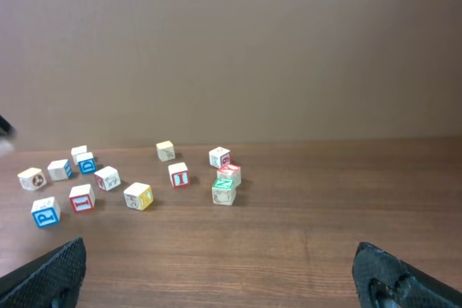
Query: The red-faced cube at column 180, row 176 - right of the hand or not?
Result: no
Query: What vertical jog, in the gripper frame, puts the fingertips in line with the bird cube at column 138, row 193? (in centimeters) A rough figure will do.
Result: down: 16cm
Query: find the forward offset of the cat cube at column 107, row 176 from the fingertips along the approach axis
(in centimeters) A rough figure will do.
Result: 35cm
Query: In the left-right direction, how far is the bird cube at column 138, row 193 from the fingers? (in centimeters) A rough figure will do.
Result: left: 13cm
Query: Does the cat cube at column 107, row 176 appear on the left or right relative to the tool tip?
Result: left
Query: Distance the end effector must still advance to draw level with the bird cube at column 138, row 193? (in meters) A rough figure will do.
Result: 0.28m
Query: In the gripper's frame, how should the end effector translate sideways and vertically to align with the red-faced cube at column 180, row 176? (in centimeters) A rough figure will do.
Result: left: 7cm, then down: 16cm
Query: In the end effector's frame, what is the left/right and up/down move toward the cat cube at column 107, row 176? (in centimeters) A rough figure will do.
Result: left: 20cm, then down: 16cm
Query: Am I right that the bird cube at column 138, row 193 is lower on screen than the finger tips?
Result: no
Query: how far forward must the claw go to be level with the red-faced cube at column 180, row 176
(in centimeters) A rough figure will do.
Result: 35cm
